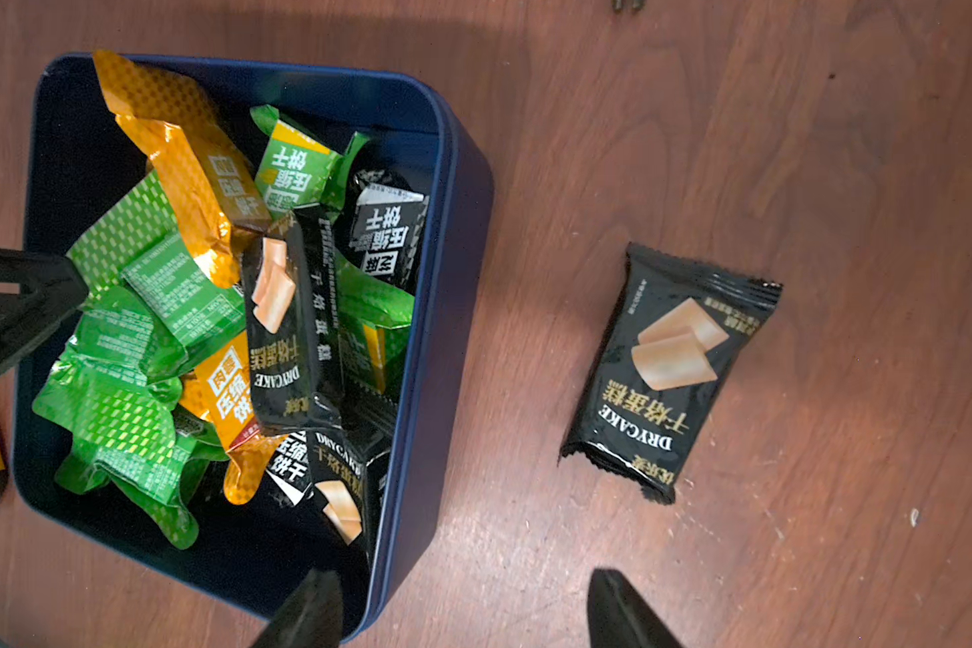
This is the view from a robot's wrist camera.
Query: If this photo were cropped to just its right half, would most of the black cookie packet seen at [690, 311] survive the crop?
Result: yes
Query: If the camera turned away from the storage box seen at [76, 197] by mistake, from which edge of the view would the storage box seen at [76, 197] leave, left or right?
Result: left
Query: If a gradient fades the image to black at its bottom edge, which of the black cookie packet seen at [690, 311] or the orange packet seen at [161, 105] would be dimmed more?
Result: the black cookie packet
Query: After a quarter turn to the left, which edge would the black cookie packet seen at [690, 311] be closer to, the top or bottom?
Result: top
